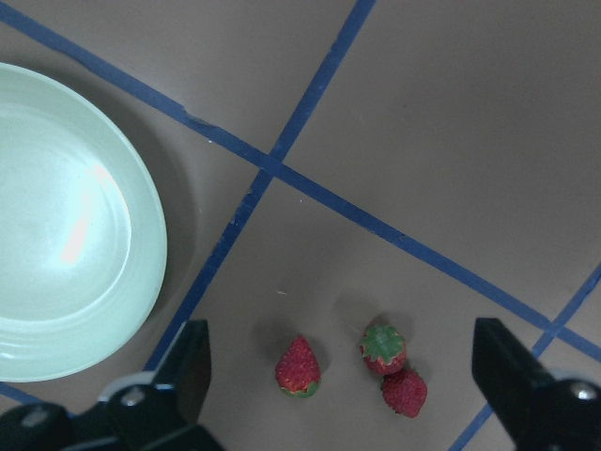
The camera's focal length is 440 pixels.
Give the along-axis distance from the fingertip plane to the strawberry near <297, 368>.
[1] 7 cm
[2] 19 cm
[3] 31 cm
[4] 12 cm
4
how much do we translate the arm in the plane normal to the approach direction to target the plate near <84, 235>
[1] left 15 cm, up 1 cm
[2] right 15 cm, up 1 cm
1
Vertical offset of the strawberry near <297, 368> w.r.t. gripper axis, tool frame.
[1] down 8 cm
[2] up 8 cm
1
Left or right of the gripper: the strawberry near <297, 368>?
[1] right
[2] left
2
Robot self-check: advance 19 cm in gripper direction; still short of the plate?
[1] No
[2] Yes
1
